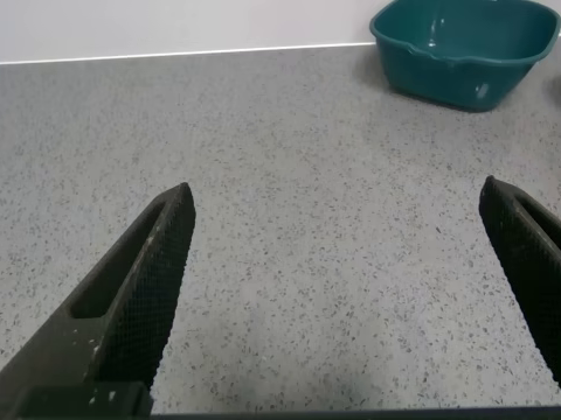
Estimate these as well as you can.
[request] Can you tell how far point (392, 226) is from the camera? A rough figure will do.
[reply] About 34 cm
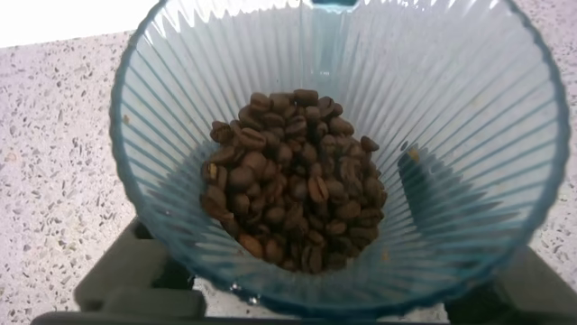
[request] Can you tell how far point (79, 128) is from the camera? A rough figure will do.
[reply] About 17 cm
